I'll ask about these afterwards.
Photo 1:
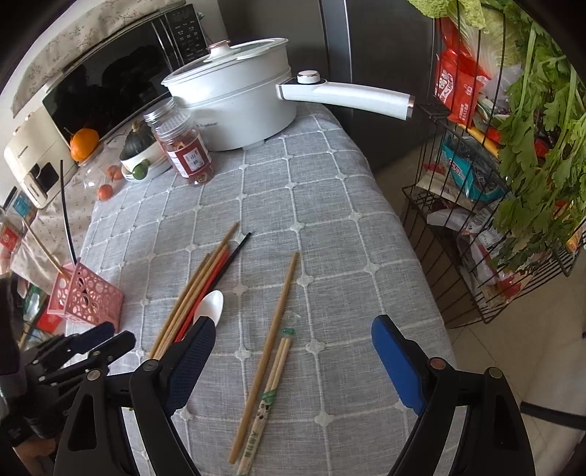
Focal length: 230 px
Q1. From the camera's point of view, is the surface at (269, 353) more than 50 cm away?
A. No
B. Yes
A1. A.

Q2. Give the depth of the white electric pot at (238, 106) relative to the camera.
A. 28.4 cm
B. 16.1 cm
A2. A.

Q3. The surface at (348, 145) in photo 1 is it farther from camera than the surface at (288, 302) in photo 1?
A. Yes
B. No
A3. A.

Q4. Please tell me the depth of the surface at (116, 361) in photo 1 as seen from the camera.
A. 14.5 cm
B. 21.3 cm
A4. B.

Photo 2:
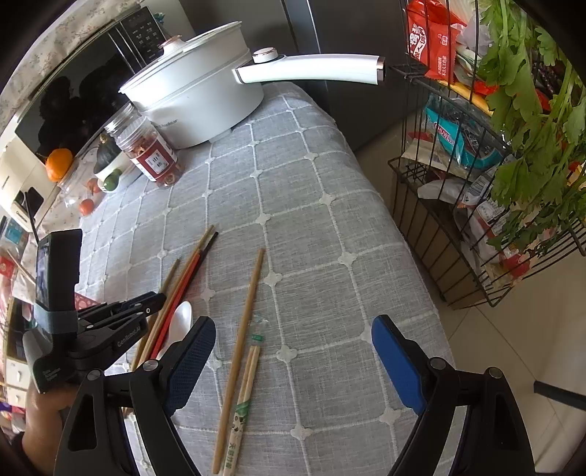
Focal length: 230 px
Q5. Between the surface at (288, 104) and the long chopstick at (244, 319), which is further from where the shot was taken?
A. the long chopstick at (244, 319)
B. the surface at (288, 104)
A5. B.

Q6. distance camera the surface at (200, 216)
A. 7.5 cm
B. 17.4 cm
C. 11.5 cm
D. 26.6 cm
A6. D.

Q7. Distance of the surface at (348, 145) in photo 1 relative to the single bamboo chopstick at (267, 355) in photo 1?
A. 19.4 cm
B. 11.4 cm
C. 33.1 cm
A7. C.

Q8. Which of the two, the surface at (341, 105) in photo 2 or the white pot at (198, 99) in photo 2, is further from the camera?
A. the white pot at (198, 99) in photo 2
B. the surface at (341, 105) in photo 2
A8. B.

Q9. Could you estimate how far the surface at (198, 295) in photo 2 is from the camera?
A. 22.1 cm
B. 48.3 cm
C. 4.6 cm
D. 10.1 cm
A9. A.

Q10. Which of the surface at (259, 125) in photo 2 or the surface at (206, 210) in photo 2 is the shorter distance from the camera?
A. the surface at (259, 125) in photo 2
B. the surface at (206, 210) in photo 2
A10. B.

